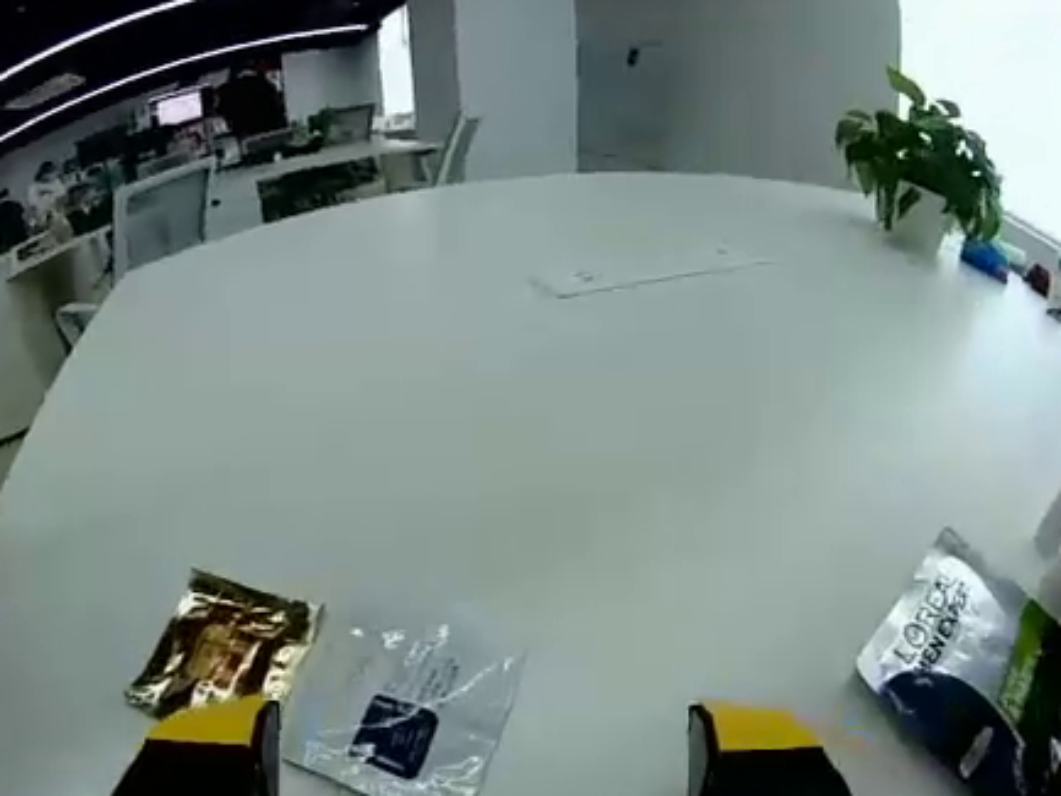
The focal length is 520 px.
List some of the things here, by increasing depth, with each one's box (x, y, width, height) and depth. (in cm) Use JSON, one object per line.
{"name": "gold foil packet", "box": [125, 571, 196, 147], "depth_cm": 16.9}
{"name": "office chair", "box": [113, 162, 98, 117], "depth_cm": 117.1}
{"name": "office chair", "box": [54, 301, 46, 52], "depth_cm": 120.9}
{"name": "office chair", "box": [431, 115, 49, 71], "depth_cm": 153.3}
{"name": "computer monitor", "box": [240, 127, 52, 37], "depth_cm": 255.1}
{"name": "office chair", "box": [323, 105, 52, 40], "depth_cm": 277.7}
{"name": "computer monitor", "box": [76, 125, 54, 44], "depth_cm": 304.0}
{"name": "computer monitor", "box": [152, 88, 54, 37], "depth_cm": 316.6}

